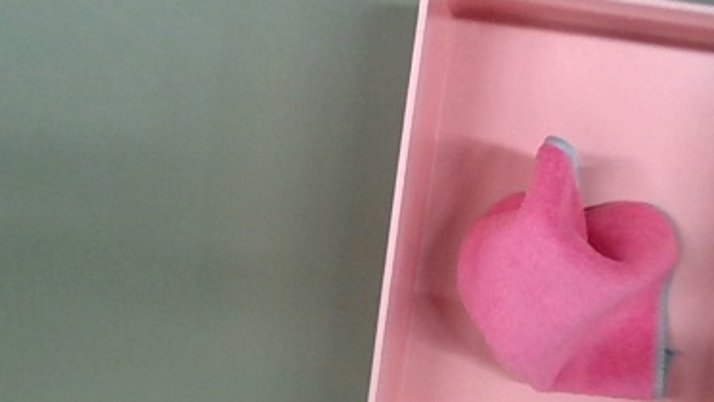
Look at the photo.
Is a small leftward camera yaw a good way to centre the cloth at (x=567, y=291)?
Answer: no
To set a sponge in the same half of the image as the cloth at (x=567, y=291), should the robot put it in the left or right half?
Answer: right
